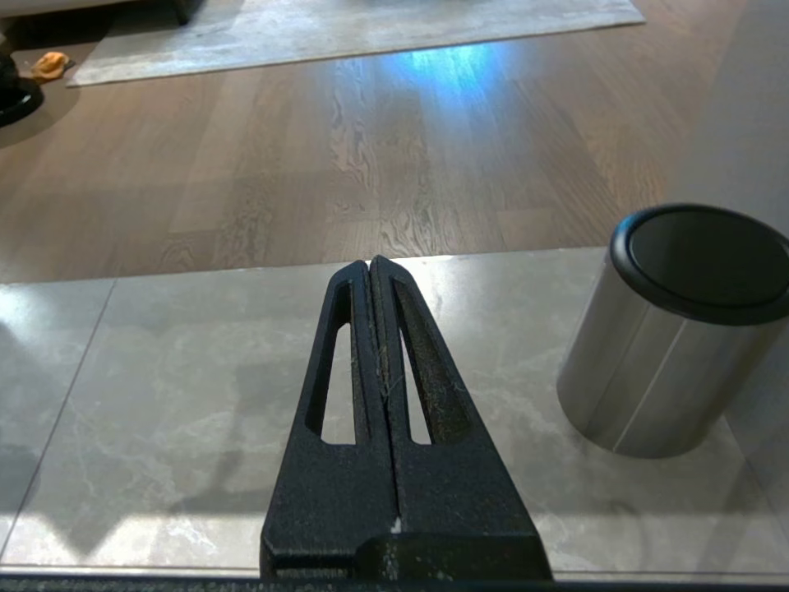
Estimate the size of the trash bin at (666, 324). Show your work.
Physical size ≈ 35.3 cm
Endpoints: (584, 435), (746, 216)
Apparent size = √((746 - 584)² + (435 - 216)²) = 272 px
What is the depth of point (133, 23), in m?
2.07
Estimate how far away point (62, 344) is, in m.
1.02
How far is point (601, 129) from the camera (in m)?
1.29
